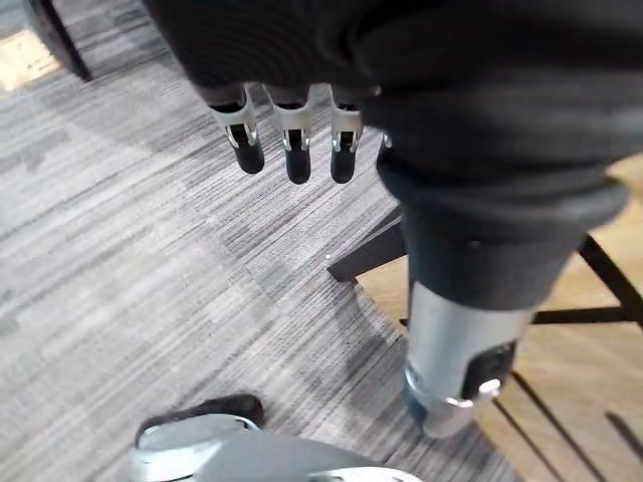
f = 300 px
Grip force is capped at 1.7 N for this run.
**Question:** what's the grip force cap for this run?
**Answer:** 1.7 N

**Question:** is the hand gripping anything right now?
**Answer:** no, nothing in its grip

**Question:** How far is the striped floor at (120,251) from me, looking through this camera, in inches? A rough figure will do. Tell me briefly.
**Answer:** It's 23 inches away.

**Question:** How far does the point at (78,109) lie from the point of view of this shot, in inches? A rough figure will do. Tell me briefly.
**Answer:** The point at (78,109) sits about 26 inches away.

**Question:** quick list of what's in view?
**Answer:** robot fingers, grey streaky floor, tan surface with black lines

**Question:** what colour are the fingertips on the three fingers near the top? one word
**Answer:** black

